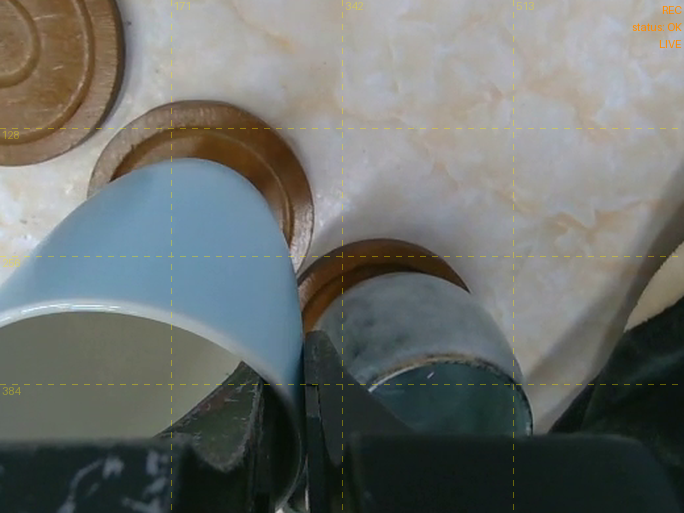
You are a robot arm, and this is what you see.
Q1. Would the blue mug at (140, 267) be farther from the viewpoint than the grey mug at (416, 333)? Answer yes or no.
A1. no

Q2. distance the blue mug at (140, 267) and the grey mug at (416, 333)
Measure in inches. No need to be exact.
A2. Close to 5 inches.

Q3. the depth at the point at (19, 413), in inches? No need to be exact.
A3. 5 inches, roughly.

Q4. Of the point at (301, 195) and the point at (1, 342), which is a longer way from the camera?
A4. I'd go with the point at (301, 195).

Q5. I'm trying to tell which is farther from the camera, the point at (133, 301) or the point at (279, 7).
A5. It's the point at (279, 7).

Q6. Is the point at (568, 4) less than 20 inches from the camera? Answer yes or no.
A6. yes

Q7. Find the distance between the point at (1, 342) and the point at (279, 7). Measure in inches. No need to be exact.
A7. Close to 7 inches.

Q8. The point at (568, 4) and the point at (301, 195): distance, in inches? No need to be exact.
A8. I get 6 inches.

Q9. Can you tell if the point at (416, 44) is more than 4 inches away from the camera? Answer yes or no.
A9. yes

